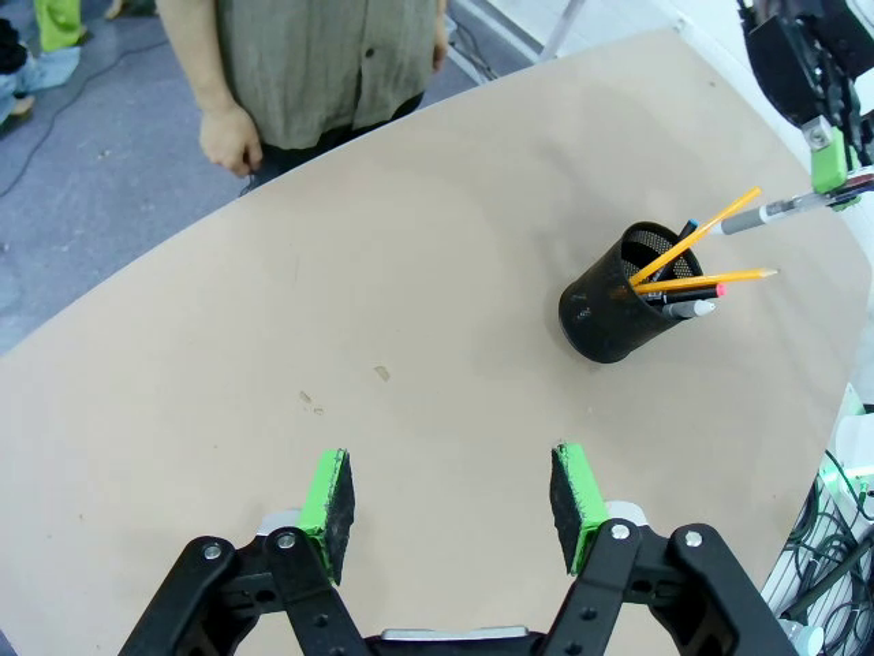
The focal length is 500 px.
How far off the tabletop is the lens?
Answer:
34.6 cm
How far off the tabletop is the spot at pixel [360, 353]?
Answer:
0.0 cm
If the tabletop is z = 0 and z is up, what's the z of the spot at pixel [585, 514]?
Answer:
23.6 cm
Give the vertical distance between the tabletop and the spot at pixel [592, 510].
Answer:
23.6 cm
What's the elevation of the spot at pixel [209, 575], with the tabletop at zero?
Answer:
23.4 cm
